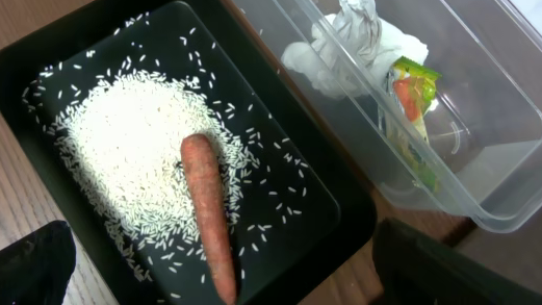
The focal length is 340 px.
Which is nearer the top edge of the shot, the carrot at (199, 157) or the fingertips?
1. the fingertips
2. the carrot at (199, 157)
2. the carrot at (199, 157)
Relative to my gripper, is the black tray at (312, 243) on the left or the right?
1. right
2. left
1. right
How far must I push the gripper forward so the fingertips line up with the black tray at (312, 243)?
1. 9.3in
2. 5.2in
2. 5.2in
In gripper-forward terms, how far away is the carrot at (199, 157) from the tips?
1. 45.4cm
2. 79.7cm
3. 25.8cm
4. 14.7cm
4. 14.7cm
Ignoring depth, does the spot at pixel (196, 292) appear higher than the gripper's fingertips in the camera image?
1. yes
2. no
2. no
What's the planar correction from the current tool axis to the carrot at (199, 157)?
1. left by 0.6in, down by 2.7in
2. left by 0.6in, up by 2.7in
1. left by 0.6in, down by 2.7in
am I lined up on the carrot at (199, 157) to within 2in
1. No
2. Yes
1. No
